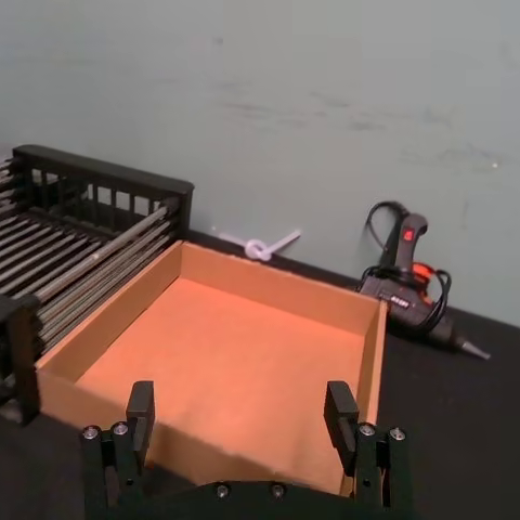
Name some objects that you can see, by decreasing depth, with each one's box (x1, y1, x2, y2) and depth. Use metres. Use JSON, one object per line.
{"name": "white cable tie", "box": [219, 230, 301, 262], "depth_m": 0.488}
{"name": "orange cardboard box", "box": [37, 242, 386, 493], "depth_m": 0.344}

